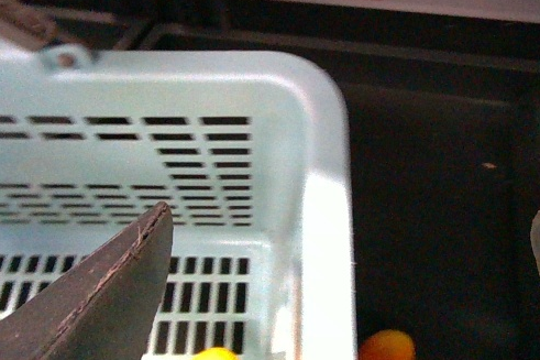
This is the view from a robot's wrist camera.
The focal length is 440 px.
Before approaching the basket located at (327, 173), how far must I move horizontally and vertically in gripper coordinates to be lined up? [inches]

left: 0.1 inches; down: 1.5 inches

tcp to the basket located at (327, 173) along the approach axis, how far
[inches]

2.8 inches

